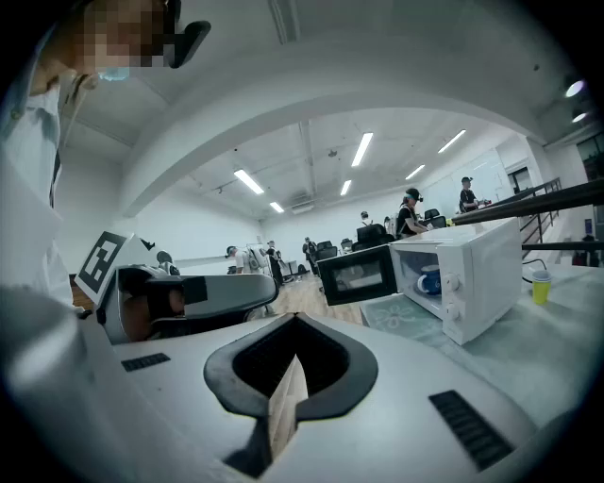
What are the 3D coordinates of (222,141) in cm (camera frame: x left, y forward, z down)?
(67.6, 100.2, -87.3)

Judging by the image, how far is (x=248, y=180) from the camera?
2.87 metres

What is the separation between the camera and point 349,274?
652mm

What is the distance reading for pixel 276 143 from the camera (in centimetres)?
263.3

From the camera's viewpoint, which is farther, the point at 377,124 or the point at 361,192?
the point at 361,192

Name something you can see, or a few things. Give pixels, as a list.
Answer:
- white microwave (472, 274)
- blue cup (431, 280)
- small yellow cup (540, 286)

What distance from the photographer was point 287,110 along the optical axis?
89.2cm

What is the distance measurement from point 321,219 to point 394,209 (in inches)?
112.09

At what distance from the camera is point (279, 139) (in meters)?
2.53

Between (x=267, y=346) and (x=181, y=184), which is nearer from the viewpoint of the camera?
(x=267, y=346)

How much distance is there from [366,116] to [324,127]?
92.5cm

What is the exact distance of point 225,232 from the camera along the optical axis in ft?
12.66

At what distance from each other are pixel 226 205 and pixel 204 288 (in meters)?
4.74

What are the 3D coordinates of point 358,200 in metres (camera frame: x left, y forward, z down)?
(-2.263, 5.221, -1.627)

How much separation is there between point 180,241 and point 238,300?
3322 mm

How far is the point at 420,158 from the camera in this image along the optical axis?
11.341 feet

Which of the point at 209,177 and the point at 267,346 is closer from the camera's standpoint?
the point at 267,346

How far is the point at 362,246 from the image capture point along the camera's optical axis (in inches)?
57.82
